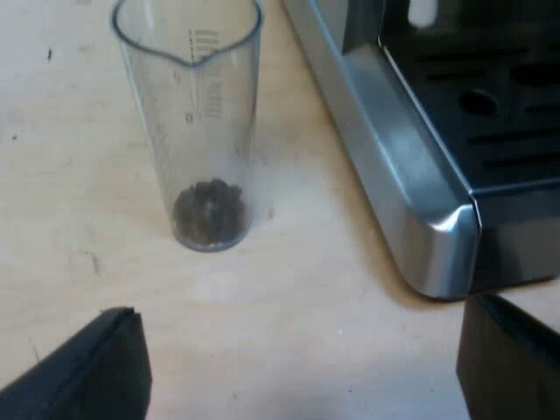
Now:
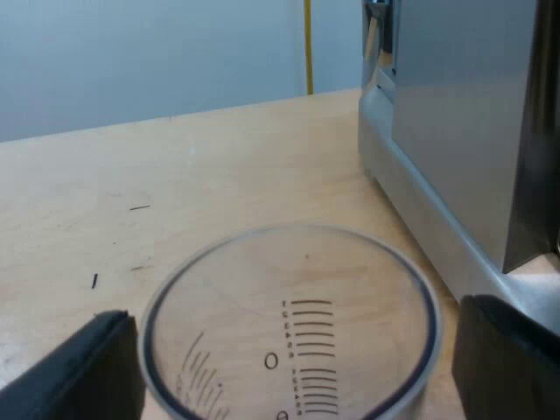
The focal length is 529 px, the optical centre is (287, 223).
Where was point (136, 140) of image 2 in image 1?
out of view
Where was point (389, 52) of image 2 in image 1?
out of view
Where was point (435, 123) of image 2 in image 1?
out of view
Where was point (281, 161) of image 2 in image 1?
out of view
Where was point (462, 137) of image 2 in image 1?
out of view
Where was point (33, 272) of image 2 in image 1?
out of view
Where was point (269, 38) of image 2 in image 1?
out of view
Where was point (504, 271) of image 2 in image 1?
[343, 53]
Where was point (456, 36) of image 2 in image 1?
out of view
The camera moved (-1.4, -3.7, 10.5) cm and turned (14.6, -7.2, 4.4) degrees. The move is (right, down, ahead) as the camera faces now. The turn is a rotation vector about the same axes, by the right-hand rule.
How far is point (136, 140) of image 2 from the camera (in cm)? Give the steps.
Match in image 1: out of view, so can't triangulate
Estimated depth ≈ 42.4 cm
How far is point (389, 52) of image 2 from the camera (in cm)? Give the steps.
Match in image 1: out of view, so can't triangulate
Estimated depth ≈ 32.1 cm
